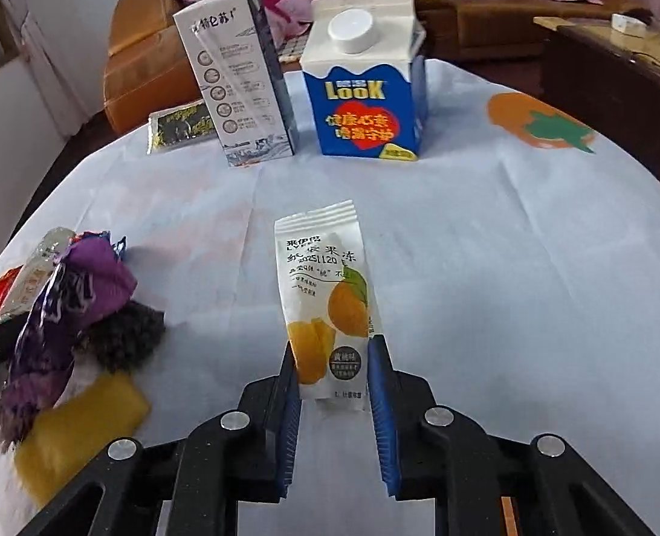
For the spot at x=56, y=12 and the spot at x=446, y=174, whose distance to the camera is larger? The spot at x=56, y=12.
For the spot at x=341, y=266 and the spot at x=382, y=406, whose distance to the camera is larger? The spot at x=341, y=266.
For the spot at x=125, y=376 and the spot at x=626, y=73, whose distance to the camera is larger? The spot at x=626, y=73.
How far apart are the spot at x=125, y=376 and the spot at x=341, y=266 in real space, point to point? About 117 mm.
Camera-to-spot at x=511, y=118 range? About 244 mm.
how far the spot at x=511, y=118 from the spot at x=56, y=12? About 2763 mm.
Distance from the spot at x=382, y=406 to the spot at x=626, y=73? About 1343 mm.
